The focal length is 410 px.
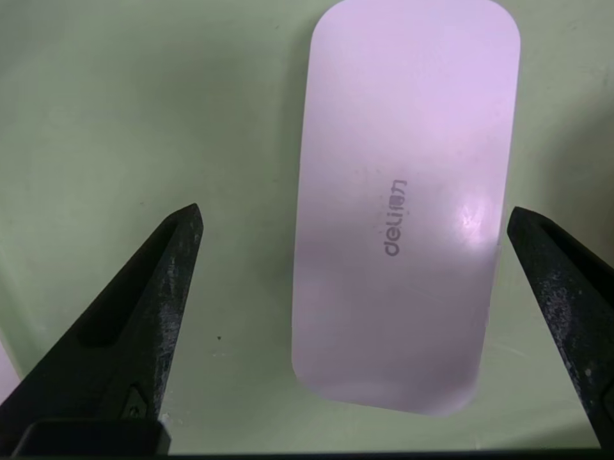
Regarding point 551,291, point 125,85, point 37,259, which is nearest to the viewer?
point 551,291

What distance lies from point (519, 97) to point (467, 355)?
0.286 feet

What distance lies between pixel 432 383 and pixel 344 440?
66 mm

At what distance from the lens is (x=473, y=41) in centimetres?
10.8

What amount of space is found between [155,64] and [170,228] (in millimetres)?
90

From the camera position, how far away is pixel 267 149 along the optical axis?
15.9cm

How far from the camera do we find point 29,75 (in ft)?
0.586

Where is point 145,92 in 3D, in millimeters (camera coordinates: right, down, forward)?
(-64, -55, 167)

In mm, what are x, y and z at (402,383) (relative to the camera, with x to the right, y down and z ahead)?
(29, 46, 121)

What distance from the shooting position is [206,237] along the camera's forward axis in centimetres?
16.9

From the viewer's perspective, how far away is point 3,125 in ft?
0.605

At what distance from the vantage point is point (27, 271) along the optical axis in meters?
0.192

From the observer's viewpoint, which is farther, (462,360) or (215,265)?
(215,265)

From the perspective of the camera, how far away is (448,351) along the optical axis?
11.7 cm

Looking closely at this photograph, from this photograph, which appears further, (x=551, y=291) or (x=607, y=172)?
(x=607, y=172)

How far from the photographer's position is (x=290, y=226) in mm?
161

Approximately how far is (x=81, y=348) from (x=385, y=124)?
88 millimetres

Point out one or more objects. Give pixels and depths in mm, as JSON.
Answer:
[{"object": "pale green plastic tray", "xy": [77, 128], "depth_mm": 177}, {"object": "flat white rounded-rectangular plastic case", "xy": [403, 211], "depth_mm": 114}]
